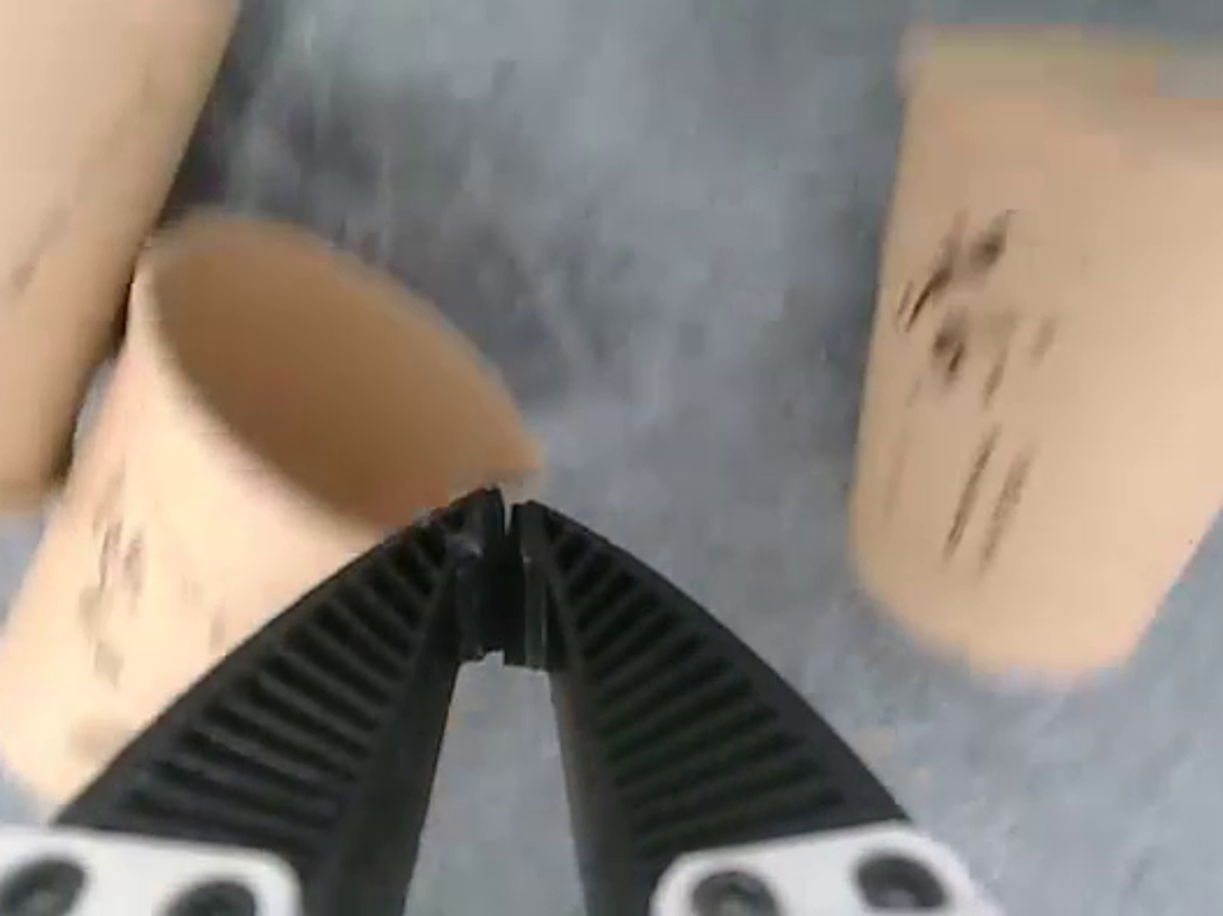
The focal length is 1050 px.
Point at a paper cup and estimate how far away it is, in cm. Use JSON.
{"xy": [1089, 345], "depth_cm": 14.8}
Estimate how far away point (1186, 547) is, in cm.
16.7
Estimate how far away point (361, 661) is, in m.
0.099
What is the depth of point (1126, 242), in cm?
14.0
